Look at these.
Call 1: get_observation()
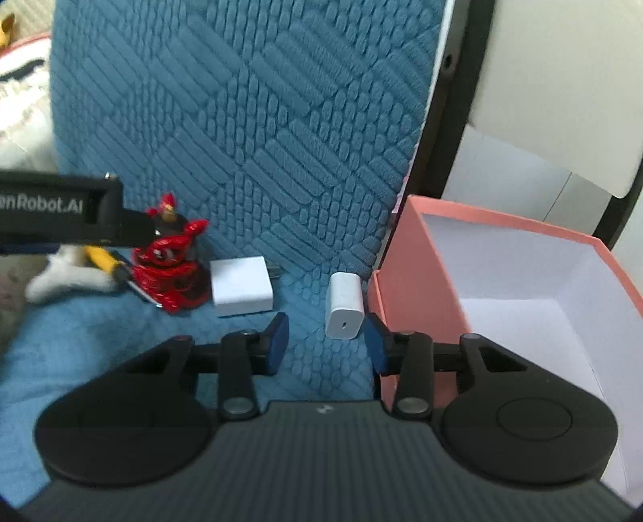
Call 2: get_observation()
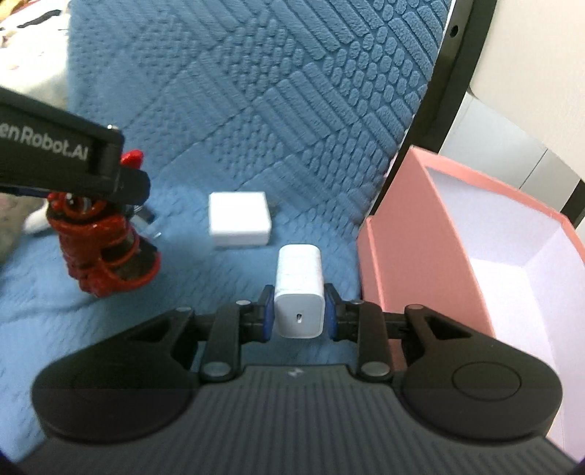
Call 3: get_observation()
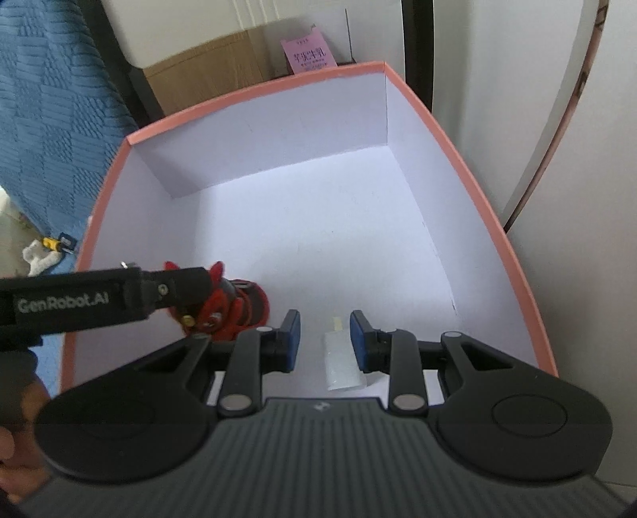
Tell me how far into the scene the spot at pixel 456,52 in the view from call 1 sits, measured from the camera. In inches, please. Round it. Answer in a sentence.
The depth of the spot at pixel 456,52 in the view from call 1 is 7 inches.
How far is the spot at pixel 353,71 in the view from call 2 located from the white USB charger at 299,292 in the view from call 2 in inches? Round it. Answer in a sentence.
From the spot at pixel 353,71 in the view from call 2 to the white USB charger at 299,292 in the view from call 2 it is 7 inches.
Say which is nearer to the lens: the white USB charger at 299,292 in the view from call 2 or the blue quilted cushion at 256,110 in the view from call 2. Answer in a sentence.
Between the blue quilted cushion at 256,110 in the view from call 2 and the white USB charger at 299,292 in the view from call 2, the nearer to the camera turns out to be the white USB charger.
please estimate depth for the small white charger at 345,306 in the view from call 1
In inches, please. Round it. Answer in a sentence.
The small white charger at 345,306 in the view from call 1 is at a depth of 9 inches.
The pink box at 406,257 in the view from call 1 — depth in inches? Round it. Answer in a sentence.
From the look of it, the pink box at 406,257 in the view from call 1 is 9 inches from the camera.
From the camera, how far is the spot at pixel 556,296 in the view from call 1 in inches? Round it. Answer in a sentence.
The distance from the camera to the spot at pixel 556,296 in the view from call 1 is 13 inches.
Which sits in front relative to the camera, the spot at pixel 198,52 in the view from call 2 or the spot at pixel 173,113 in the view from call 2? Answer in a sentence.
Looking at the spot at pixel 198,52 in the view from call 2 and the spot at pixel 173,113 in the view from call 2, what sits nearer the lens is the spot at pixel 198,52 in the view from call 2.
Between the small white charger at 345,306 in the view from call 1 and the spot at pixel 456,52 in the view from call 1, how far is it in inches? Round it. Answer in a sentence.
Between the spot at pixel 456,52 in the view from call 1 and the small white charger at 345,306 in the view from call 1, the distance is 9 inches.
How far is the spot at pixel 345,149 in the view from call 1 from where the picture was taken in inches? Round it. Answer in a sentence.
Relative to the camera, the spot at pixel 345,149 in the view from call 1 sits at a depth of 9 inches.
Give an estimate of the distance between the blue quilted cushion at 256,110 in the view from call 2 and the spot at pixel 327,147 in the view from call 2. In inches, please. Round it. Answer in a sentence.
The vector from the blue quilted cushion at 256,110 in the view from call 2 to the spot at pixel 327,147 in the view from call 2 has a length of 3 inches.
